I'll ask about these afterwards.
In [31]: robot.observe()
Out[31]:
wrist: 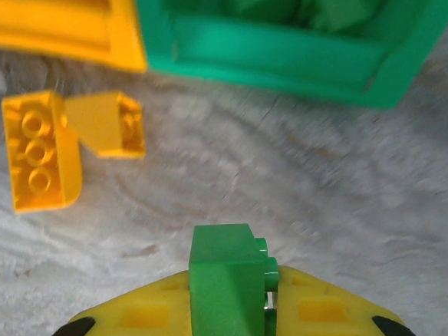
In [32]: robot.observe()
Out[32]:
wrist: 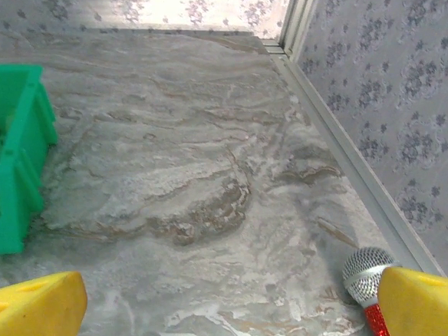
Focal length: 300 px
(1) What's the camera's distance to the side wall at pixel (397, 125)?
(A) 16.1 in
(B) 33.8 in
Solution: A
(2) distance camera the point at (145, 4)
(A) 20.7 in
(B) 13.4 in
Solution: A
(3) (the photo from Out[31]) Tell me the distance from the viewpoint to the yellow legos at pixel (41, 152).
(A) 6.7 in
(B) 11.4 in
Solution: A
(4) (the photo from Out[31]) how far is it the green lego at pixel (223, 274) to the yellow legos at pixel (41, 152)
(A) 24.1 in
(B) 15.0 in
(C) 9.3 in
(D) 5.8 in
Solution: D
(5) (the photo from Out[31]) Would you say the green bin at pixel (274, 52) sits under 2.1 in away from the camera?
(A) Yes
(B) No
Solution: B
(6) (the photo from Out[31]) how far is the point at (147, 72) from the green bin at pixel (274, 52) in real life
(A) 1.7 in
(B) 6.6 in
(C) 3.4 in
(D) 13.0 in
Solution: C
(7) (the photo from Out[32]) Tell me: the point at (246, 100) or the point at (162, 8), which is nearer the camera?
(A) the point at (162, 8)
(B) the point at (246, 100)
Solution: B
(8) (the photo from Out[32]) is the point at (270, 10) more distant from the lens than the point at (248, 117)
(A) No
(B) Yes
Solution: B
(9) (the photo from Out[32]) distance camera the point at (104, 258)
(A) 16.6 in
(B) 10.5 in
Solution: B
